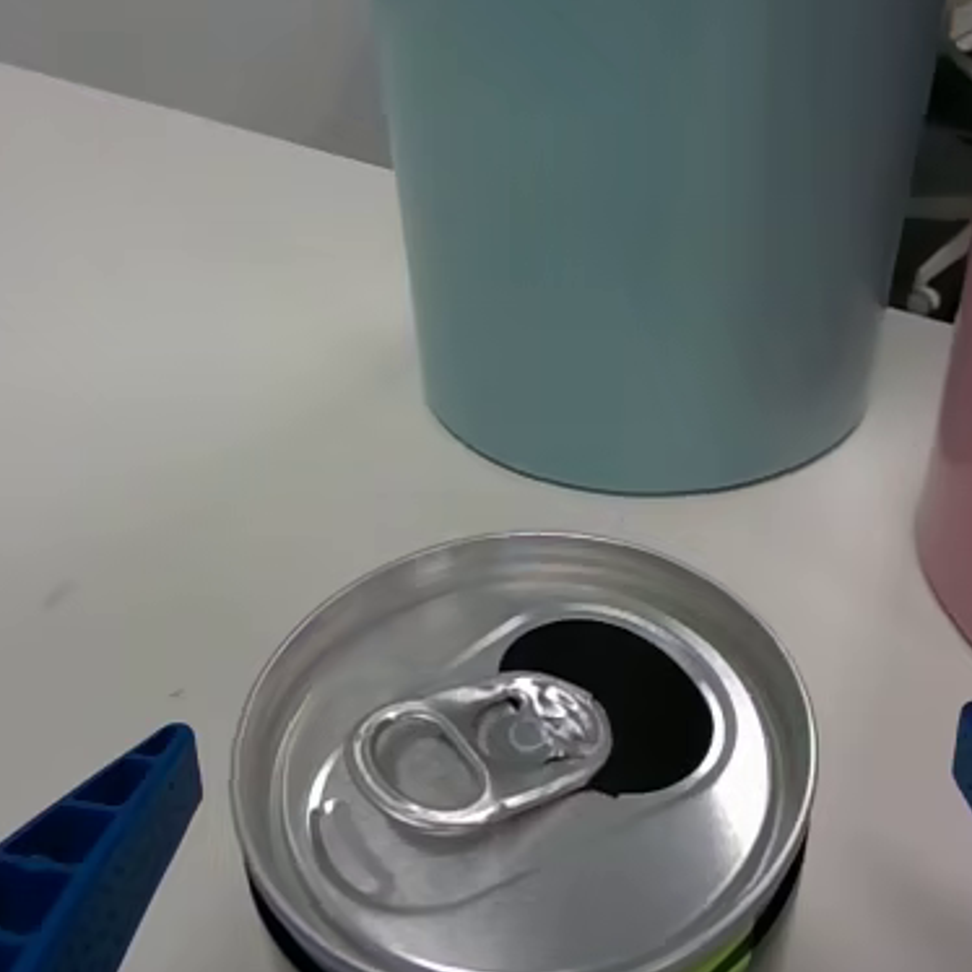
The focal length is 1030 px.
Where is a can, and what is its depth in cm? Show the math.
Location: (523, 895)
Edge pixels: (255, 905), (791, 905)
Size in the image = 791 - 255 = 536 px
Physical size ≈ 4.3 cm
Distance from the camera = focal length · physical size / size in the image = 1030 · 4.3 / 536 = 8.3 cm
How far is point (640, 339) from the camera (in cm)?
25.8
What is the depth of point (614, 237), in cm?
24.2
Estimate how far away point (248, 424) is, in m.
0.319
